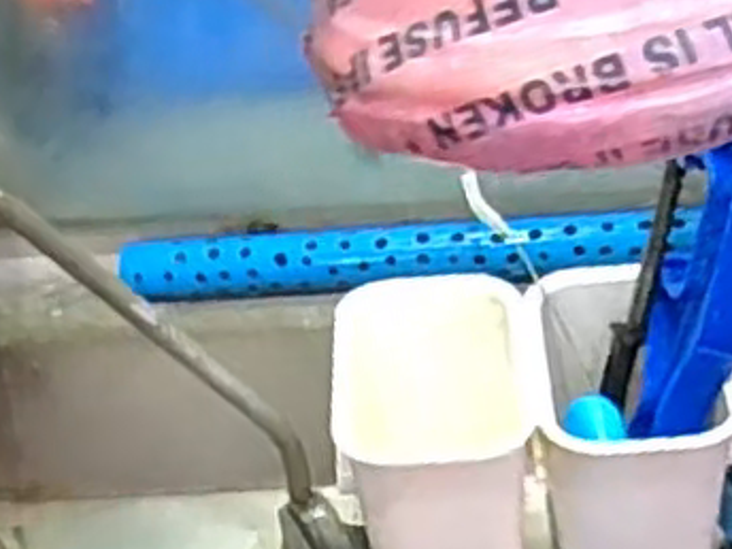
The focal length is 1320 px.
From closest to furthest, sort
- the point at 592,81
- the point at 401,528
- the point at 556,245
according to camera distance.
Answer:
the point at 592,81 → the point at 401,528 → the point at 556,245

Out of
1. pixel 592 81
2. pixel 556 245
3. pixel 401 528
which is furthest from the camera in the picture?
pixel 556 245

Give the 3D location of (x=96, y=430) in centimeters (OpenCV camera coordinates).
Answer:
(-12.0, 7.0, 59.1)

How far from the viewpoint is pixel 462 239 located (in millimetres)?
564

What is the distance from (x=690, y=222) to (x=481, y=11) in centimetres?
35.1

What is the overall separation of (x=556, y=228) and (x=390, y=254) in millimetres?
72

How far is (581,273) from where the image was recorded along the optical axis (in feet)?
1.701

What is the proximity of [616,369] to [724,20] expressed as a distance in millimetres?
406

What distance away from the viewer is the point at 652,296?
491 millimetres

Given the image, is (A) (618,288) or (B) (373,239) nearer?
(A) (618,288)

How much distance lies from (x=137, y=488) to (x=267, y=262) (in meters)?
0.121

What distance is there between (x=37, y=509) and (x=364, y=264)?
187 millimetres

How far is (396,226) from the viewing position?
0.568 m

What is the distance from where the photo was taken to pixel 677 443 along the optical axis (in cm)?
44.8

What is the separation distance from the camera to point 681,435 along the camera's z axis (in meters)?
0.462

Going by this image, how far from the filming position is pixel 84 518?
0.591m

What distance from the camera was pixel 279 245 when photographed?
22.52 inches

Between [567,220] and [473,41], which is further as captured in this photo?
[567,220]

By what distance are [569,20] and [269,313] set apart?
18.19 inches

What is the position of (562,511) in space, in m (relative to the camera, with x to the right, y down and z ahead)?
(0.074, 0.089, 0.498)

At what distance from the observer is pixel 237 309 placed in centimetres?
57.9

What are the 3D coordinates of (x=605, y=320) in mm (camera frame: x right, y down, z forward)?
(94, 18, 515)

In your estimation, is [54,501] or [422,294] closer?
[422,294]
